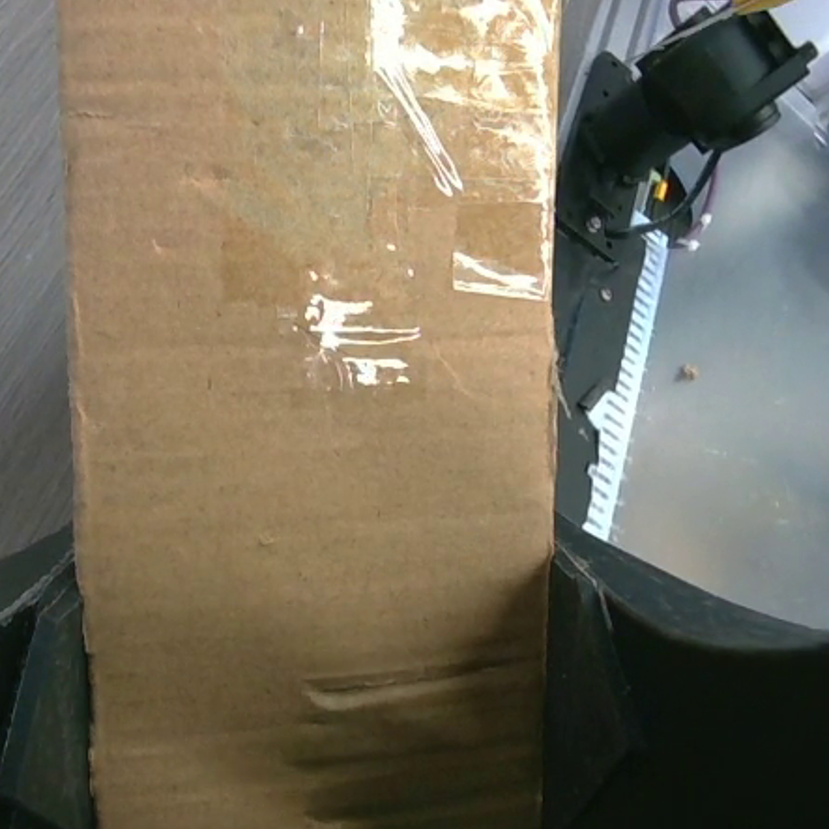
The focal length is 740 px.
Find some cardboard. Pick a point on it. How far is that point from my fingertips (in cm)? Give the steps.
Where the fingertips would meet: at (327, 491), depth ≈ 14.9 cm
Cardboard: at (311, 130), depth ≈ 8.9 cm
Forward = object depth - fingertip depth = 8.9 - 14.9 = -6.0 cm
Right of the fingertips ≈ -0.1 cm
Down from the fingertips ≈ -5.1 cm
Distance = √(forward² + right² + down²) = √((-6.0)² + (-0.1)² + (-5.1)²) = 7.9 cm
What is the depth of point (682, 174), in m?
0.633
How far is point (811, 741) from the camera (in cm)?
5.1
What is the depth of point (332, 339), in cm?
9.0
